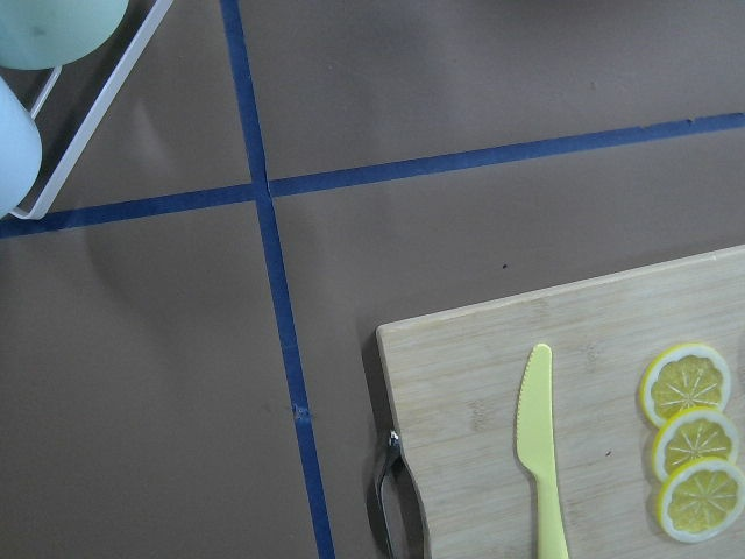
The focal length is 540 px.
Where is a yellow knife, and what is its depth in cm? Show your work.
Position in the image: (533, 430)
Edges: (518, 454), (553, 451)
Apparent size = √((553 − 518)² + (454 − 451)²) = 35 px
Physical size ≈ 2.2 cm
Depth = focal length × physical size / apparent size = 540 × 2.2 / 35 = 33.9 cm
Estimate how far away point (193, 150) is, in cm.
30.7
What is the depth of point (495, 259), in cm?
33.0
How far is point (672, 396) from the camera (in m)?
0.333
